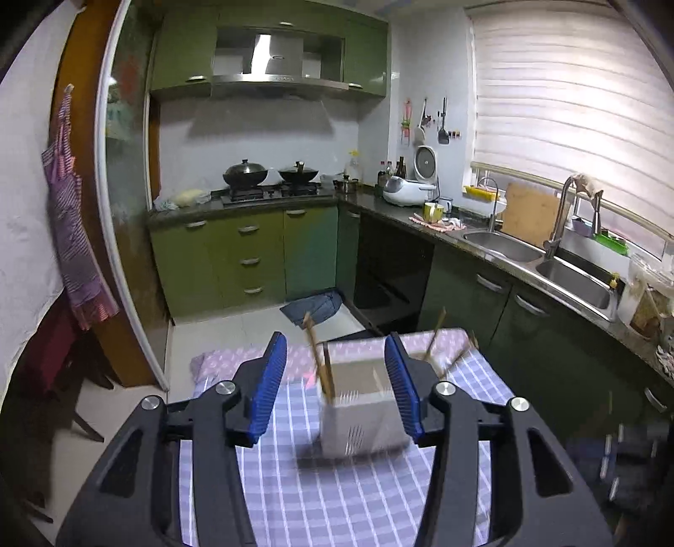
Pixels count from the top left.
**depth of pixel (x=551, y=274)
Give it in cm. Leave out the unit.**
72.7

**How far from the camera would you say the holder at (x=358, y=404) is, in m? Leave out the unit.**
0.238

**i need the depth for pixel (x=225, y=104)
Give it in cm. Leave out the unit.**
155.6

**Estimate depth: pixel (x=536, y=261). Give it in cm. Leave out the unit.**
83.5

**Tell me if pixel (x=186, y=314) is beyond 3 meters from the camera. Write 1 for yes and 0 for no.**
0

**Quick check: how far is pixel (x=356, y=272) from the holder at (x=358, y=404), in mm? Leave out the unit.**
1509

